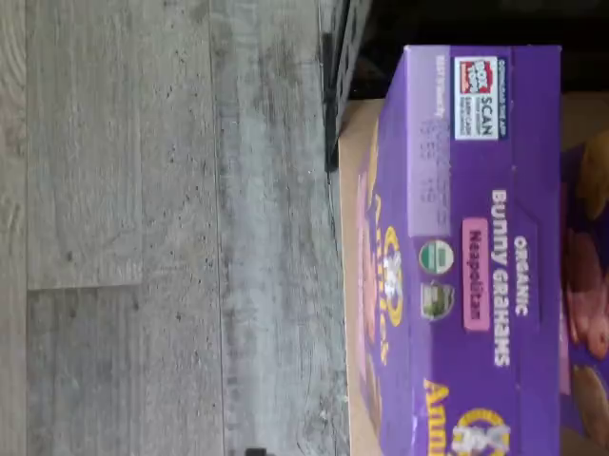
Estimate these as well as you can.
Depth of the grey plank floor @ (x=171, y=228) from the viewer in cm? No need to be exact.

The camera sees the grey plank floor @ (x=171, y=228) at a depth of 44 centimetres.

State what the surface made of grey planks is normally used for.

Walking and standing on.

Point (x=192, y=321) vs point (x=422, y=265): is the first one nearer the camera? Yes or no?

No

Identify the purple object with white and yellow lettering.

It is a box of Annie's Neapolitan organic bunny grahams.

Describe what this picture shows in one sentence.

A purple box of Annie's organic bunny grahams sits at the right, beside a grey wood-look floor, with a dark perforated edge near the top.

